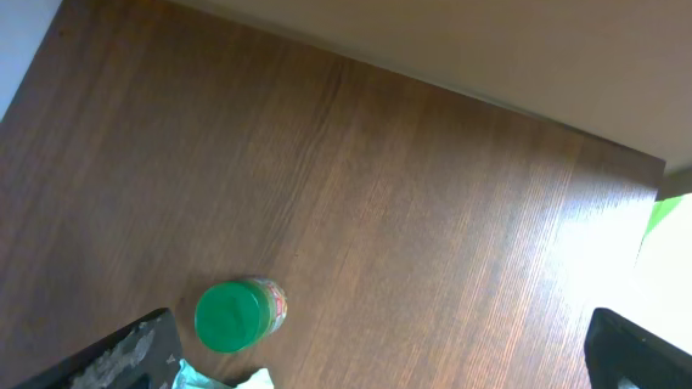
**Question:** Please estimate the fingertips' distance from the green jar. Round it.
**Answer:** roughly 0.32 metres

